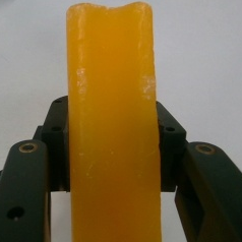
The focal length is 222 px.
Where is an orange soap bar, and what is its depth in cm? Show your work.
Position in the image: (111, 124)
Endpoints: (69, 123), (157, 121)
Apparent size = sqrt((157 - 69)**2 + (123 - 121)**2) = 88 px
True size ~ 3.3 cm
Distance from the camera = focal length * true size / apparent size = 222 * 3.3 / 88 = 8.3 cm
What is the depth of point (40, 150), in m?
0.076
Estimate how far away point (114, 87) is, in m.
0.082
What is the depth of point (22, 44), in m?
0.189
